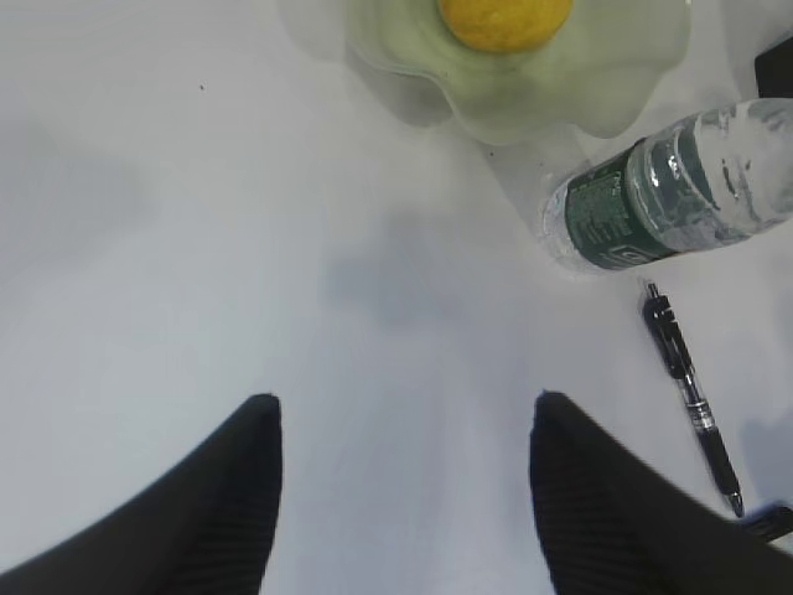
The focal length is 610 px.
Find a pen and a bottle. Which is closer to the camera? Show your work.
Pen: at (659, 316), depth ≈ 36.7 cm
Bottle: at (703, 185), depth ≈ 25.6 cm
Compare the depths: 25.6 < 36.7
Closer to the camera: bottle
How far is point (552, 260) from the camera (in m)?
0.358
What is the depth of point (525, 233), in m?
0.356
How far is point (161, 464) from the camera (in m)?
0.279
